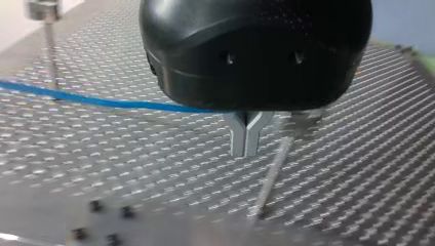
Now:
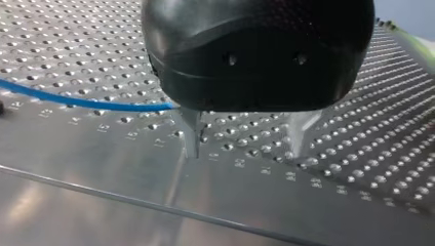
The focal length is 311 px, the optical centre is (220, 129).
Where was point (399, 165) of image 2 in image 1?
[425, 221]
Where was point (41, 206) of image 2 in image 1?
out of view
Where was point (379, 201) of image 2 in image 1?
out of view
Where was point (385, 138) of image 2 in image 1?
[412, 195]
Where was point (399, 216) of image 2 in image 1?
out of view
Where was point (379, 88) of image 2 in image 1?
[404, 138]
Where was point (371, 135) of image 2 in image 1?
[401, 193]
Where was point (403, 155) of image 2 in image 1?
[428, 210]
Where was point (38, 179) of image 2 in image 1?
out of view
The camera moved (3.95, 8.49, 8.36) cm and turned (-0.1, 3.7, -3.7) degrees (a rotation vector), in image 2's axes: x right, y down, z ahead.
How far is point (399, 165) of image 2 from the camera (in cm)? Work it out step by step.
Same point in image 1: (425, 221)
Lens distortion: small
Corrected for the turn = (425, 221) rotated by (0.1, -3.7, 3.7) degrees = (391, 229)
Parallax in y = 229 - 165 = 64 px
Pixels from centre = 229 - 129 = 100 px
Depth = (focal length * move down - pixels from centre * move ahead) / parallax = (311 * 8.49 - 100 * 8.36) / 64 = (2640.39 - 836) / 64 = 1804.39 / 64 = 28.2 cm
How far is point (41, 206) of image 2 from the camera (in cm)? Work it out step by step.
Same point in image 1: out of view, so can't triangulate
Depth by eye ≈ 16.2 cm
